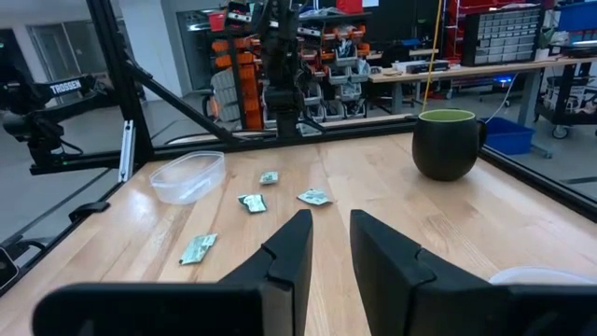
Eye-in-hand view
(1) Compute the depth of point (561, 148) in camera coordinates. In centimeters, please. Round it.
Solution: 271
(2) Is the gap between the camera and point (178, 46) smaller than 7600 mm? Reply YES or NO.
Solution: YES.
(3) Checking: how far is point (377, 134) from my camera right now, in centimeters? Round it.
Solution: 76
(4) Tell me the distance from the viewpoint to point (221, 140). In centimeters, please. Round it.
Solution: 76
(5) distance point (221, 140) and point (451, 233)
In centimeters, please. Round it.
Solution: 56
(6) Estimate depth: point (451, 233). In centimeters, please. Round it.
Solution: 38
